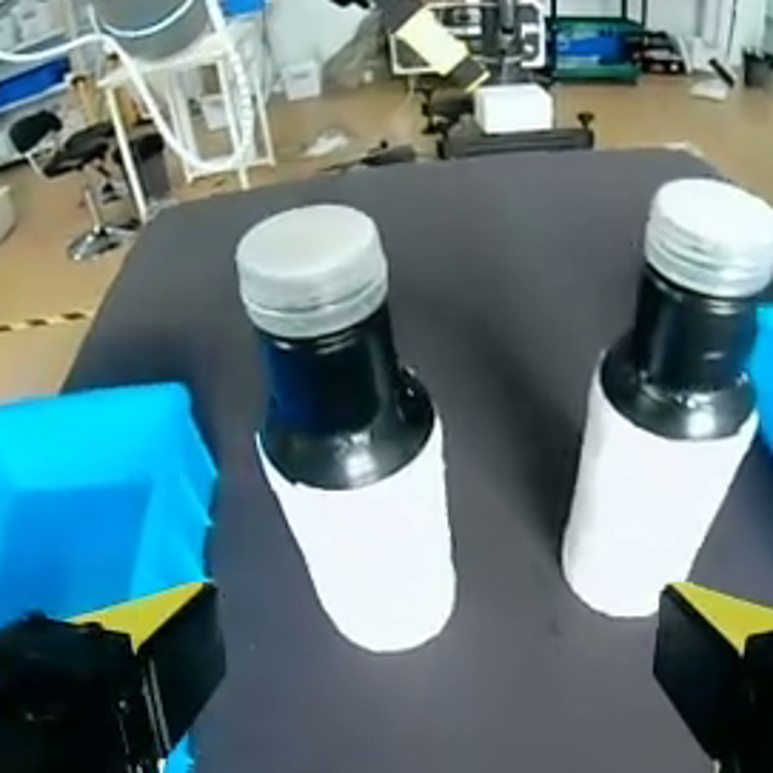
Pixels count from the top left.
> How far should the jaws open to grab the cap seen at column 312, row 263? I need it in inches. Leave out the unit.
1.5
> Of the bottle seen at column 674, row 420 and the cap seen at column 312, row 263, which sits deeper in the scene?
bottle
